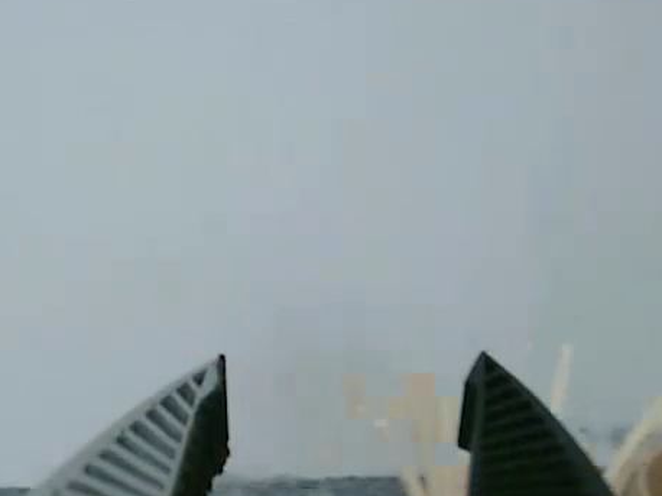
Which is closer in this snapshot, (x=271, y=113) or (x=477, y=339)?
(x=271, y=113)

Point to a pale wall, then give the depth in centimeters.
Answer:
[268,129], 33.6 centimeters

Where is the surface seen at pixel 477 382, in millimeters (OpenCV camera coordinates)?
(25, 23, 115)

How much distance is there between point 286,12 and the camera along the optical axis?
0.311 metres

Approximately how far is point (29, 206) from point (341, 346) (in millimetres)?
200

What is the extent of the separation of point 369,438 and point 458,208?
17.6 cm

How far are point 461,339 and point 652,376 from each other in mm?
149

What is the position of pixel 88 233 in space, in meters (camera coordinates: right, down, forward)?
(-0.130, -0.008, 0.345)

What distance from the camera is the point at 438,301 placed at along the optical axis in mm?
407

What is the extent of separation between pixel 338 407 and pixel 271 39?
0.788ft

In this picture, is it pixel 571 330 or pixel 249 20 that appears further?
pixel 571 330

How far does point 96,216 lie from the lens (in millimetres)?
341

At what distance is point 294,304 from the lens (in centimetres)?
39.0

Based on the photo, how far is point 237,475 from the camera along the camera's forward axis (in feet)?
1.446

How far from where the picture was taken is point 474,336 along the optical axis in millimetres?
425

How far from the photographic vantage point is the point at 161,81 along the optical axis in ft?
1.032

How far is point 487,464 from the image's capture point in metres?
0.094
